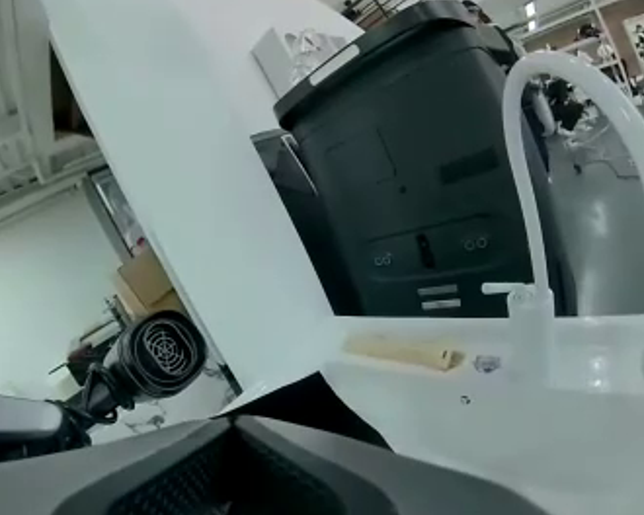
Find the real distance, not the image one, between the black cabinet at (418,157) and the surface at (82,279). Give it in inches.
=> 154.7
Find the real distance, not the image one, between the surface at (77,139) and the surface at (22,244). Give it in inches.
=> 63.0
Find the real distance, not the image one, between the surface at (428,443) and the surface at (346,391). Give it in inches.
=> 7.5
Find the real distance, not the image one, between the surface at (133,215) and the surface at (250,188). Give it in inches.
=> 76.1
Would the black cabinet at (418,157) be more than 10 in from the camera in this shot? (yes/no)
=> yes
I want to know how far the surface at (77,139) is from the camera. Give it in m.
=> 2.274
